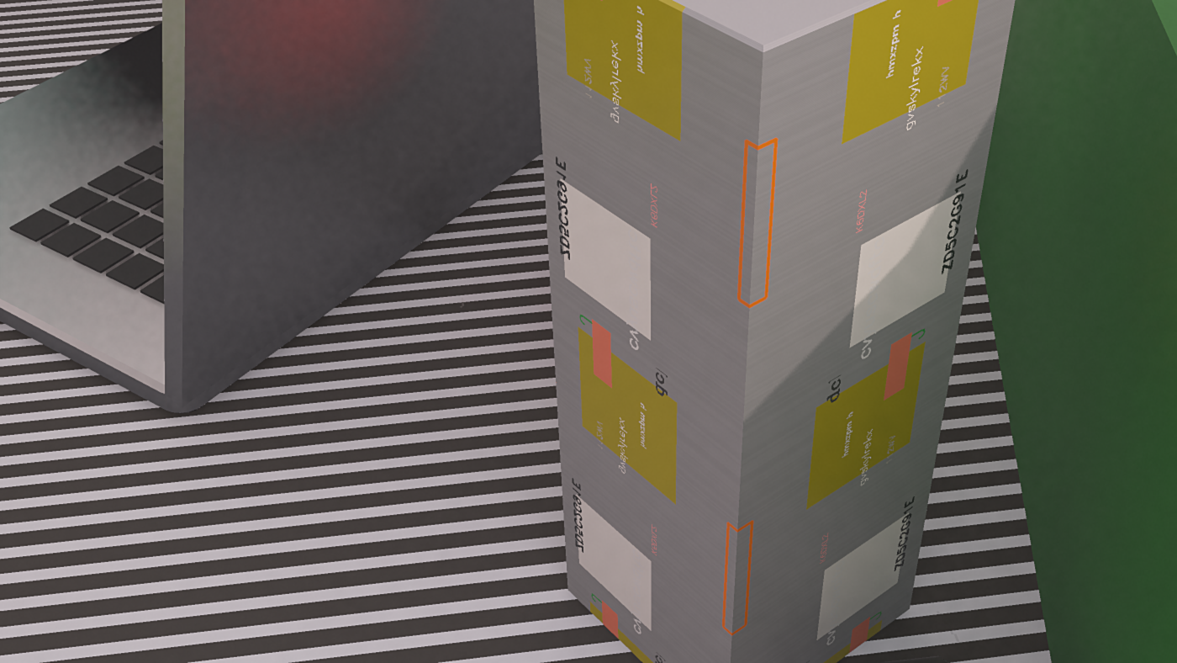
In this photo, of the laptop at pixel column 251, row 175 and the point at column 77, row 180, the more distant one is the point at column 77, row 180.
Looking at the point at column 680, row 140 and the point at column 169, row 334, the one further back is the point at column 169, row 334.
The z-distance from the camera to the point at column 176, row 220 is 39.9 centimetres.
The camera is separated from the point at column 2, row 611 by 40.6 centimetres.
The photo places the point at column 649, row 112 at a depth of 27.3 centimetres.
